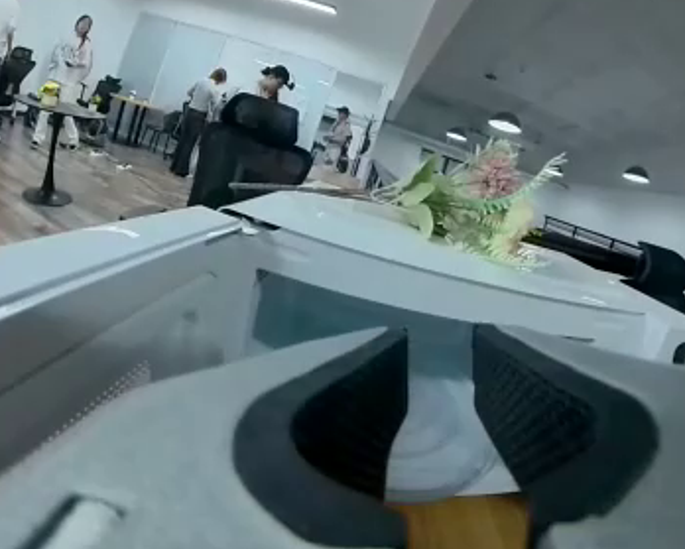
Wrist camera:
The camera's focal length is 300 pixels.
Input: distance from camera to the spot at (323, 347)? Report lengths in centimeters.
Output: 10.0 centimeters.
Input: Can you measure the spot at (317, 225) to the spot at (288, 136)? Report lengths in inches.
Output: 44.9 inches.
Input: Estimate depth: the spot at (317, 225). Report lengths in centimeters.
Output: 21.9 centimeters.
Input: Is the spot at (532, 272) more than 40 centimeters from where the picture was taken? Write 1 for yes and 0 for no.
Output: 0
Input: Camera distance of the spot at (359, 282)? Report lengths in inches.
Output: 8.0 inches.
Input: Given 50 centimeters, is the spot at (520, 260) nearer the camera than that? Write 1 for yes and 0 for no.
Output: 1
